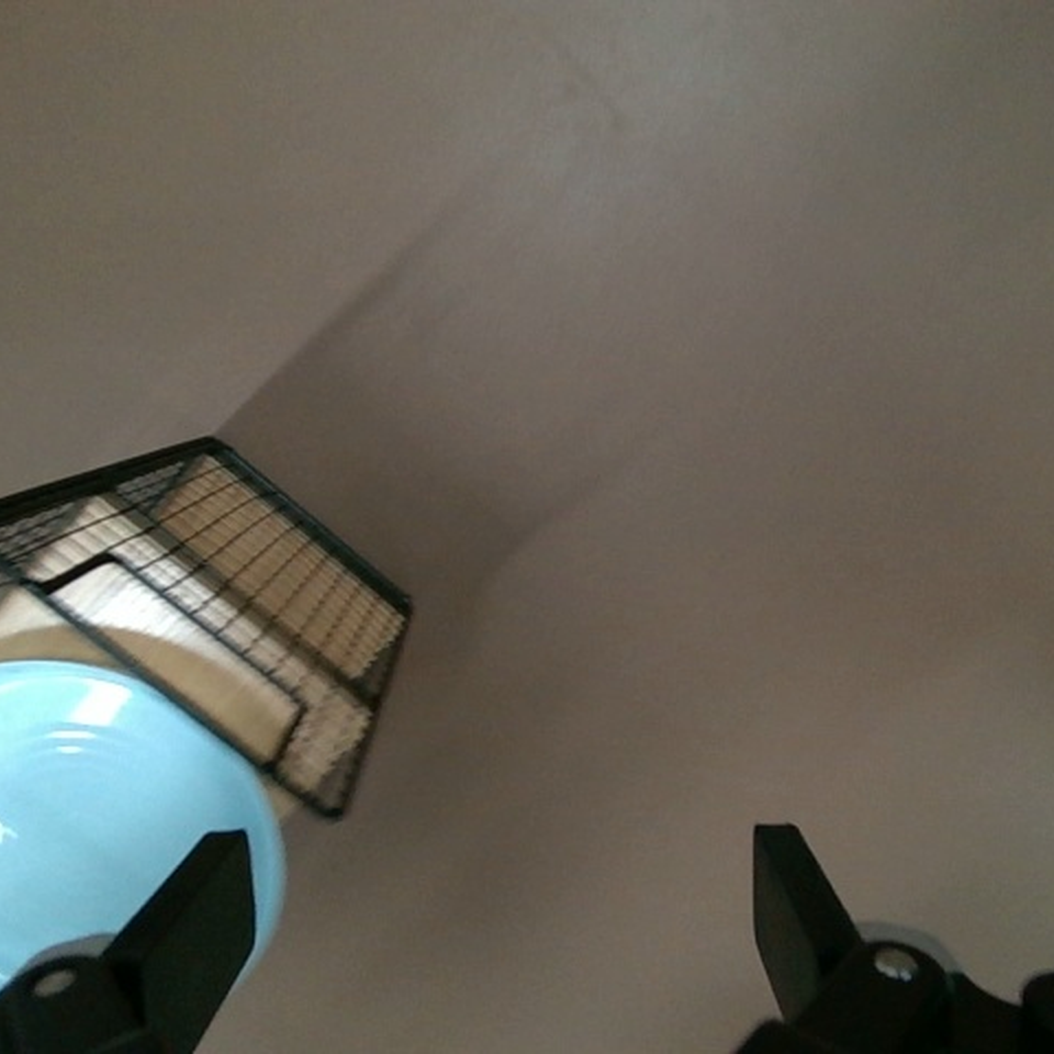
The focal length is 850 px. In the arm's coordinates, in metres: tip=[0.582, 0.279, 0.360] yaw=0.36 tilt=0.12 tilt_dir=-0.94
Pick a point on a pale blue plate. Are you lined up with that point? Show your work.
Pale blue plate: pixel (29, 795)
Spot straight below the gripper: (516, 494)
Gap right in the picture ≈ -0.170 m
Gap up in the picture ≈ -0.060 m
Picture right, in the arm's axes = (cos(yaw), sin(yaw)) = (cos(0.36), sin(0.36)) = (0.936, 0.352)
Picture up, in the arm's axes = (-sin(yaw), cos(yaw)) = (-0.352, 0.936)
Move = gap right * picture right + gap up * picture up = -0.170 * (0.936, 0.352) + (-0.060) * (-0.352, 0.936) = (-0.138, -0.116) m
Goal = tip + move = (0.582, 0.279) + (-0.138, -0.116) = (0.444, 0.163) m
Length of the move = sqrt((-0.138)^2 + (-0.116)^2) = 0.180 m
Lined up (within 0.02 m)? 0.180 >= 0.02, so no
